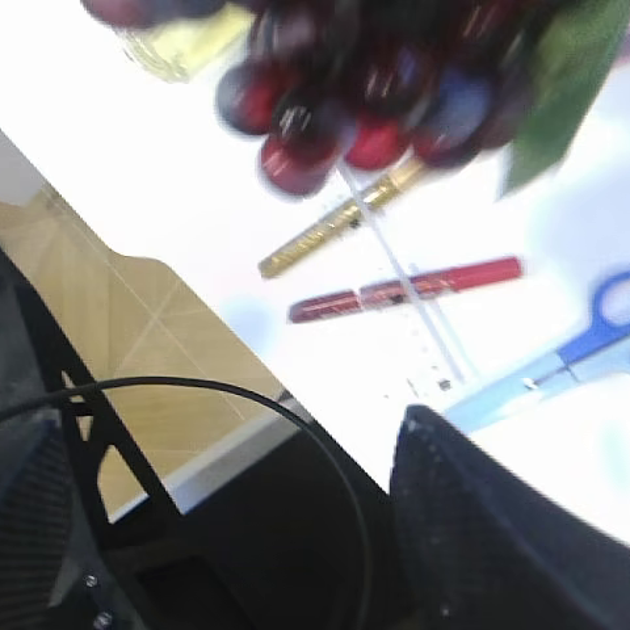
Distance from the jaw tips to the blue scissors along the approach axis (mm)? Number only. 151
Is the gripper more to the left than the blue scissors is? Yes
